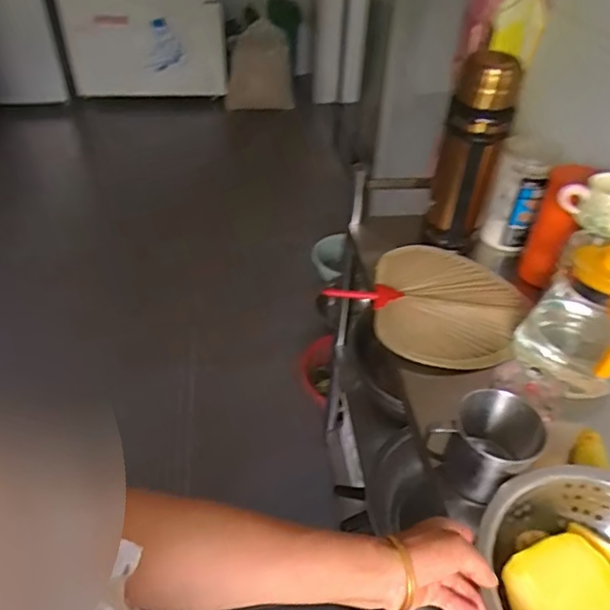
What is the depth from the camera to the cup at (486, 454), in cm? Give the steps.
Edges: (446, 481), (529, 404)
Real span across the line of sight: about 13.7 cm
Span in the image = sqrt((529 - 446)^2 + (481 - 404)^2) = 113 px
Focal length: about 530 px
Distance = focal length * real span / span in the image = 530 * 13.7 / 113 = 64.3 cm
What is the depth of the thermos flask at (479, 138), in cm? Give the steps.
Edges: (497, 51), (447, 248)
Real span across the line of sight: about 37.4 cm
Span in the image = sqrt((497 - 447)^2 + (248 - 51)^2) = 203 px
Distance = focal length * real span / span in the image = 530 * 37.4 / 203 = 97.6 cm
